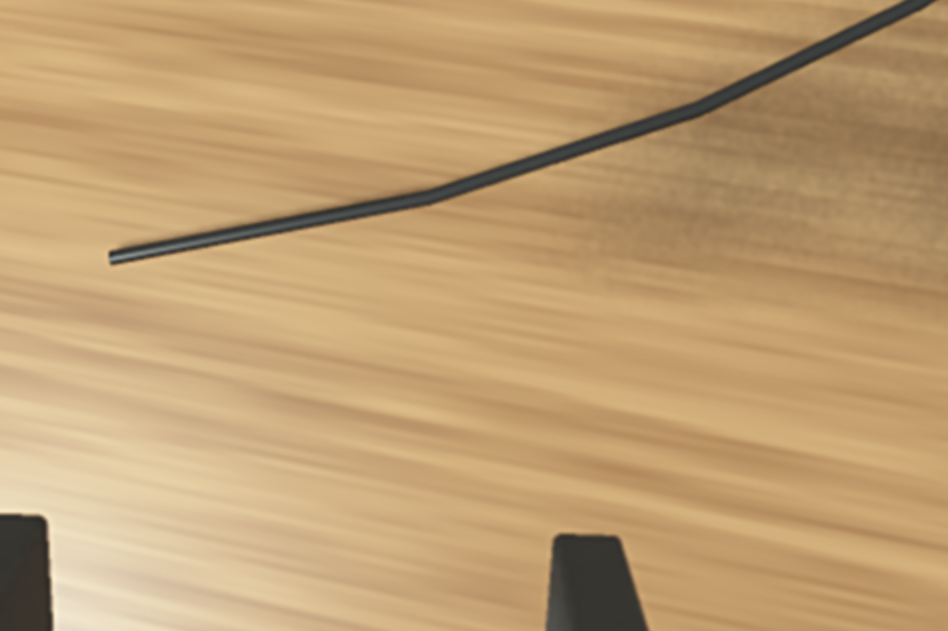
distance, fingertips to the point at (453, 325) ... 114 millimetres.
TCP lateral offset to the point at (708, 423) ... Right by 79 millimetres.
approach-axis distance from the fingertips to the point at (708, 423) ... 96 millimetres.
